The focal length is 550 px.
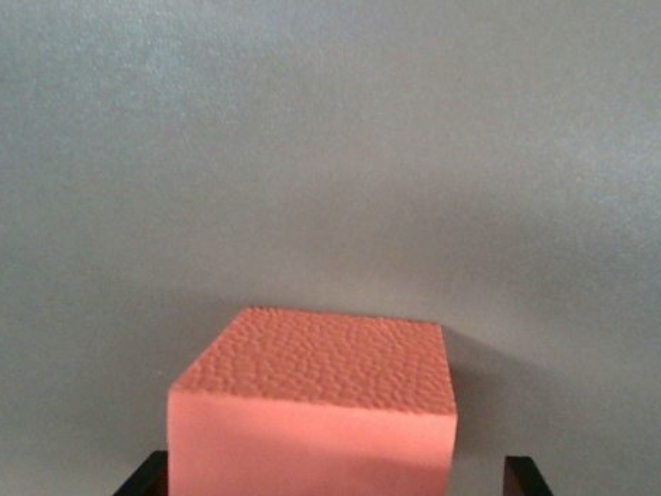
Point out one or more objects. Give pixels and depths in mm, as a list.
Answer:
- orange block (310,455): 112 mm

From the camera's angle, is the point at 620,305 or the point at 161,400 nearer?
the point at 620,305

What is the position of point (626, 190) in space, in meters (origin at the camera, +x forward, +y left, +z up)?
(0.150, -0.084, 0.016)

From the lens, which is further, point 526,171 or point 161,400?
point 161,400

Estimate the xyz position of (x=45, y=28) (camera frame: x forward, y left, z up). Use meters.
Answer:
(0.164, 0.080, 0.062)

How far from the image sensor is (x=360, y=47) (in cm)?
15.3

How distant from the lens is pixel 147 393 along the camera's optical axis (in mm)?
181

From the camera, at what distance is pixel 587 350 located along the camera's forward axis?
15.9 centimetres

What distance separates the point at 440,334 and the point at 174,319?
0.273ft

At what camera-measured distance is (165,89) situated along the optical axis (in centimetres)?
16.3

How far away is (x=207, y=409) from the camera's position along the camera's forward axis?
0.112 m

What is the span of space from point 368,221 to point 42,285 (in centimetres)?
10.5

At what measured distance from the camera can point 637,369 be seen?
0.518 ft

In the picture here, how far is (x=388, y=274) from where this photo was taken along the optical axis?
0.536ft

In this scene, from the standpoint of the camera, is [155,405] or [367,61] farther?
[155,405]

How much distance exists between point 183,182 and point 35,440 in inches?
4.10

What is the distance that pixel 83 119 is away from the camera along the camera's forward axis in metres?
0.167
